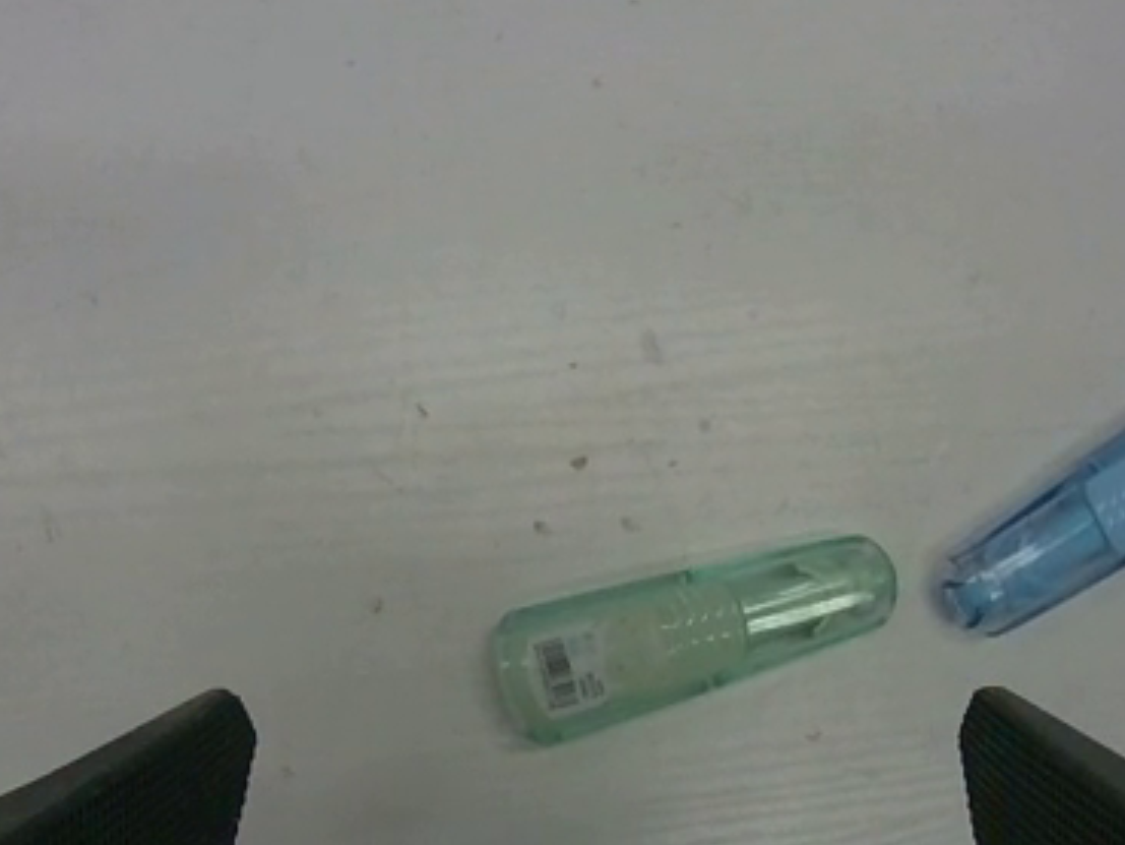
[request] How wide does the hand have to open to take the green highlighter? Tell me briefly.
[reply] Around 2.4 cm, I'd say.
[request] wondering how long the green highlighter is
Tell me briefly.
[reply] Around 8.3 cm long.
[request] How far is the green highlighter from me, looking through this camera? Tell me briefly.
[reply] That's 22.9 cm.
